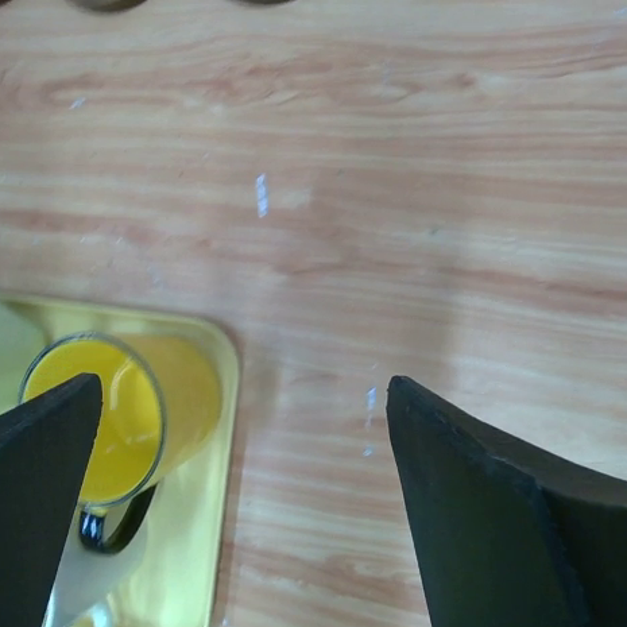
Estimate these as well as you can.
To line the gripper up with the yellow cup @ (162,387), it needs to move 0.044 m to the left.
Measured along the approach axis, the fingertips are short of the yellow cup @ (162,387) by 0.060 m.
